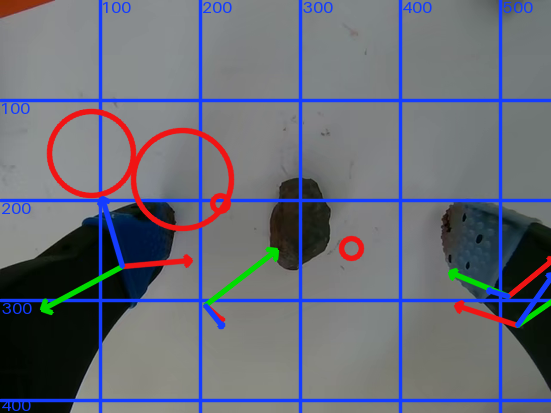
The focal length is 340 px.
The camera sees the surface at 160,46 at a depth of one hundred two millimetres.
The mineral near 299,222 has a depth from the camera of one hundred three millimetres.
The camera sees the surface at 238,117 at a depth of one hundred nine millimetres.
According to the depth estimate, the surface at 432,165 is one hundred sixteen millimetres from the camera.
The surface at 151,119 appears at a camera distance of one hundred eight millimetres.
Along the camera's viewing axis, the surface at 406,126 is one hundred eleven millimetres out.
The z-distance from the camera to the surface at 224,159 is one hundred thirteen millimetres.
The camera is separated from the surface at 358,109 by one hundred nine millimetres.
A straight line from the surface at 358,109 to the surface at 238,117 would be thirty-eight millimetres long.
